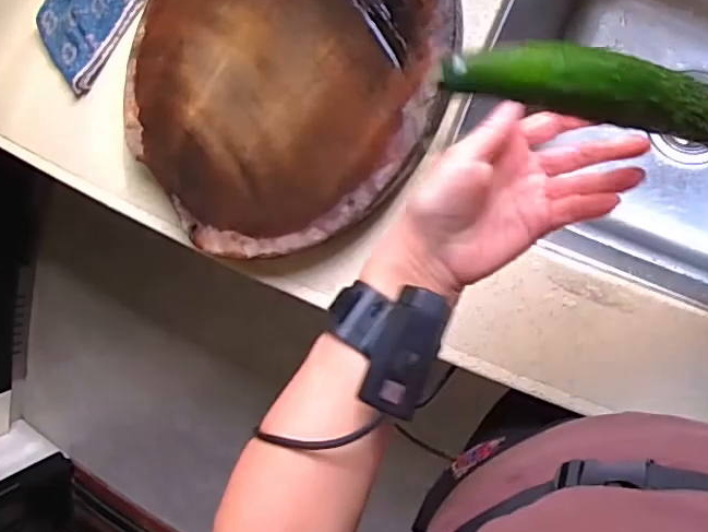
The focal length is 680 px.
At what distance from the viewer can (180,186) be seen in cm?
67.2

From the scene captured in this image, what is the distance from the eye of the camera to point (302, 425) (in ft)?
1.272

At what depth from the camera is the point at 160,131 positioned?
26.90 inches

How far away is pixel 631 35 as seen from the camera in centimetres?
68.8

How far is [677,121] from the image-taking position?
0.322 meters

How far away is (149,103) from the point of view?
2.264 feet

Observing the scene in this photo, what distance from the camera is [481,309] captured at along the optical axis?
1.942 ft

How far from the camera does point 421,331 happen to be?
360 millimetres

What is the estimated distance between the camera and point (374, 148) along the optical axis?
22.98 inches
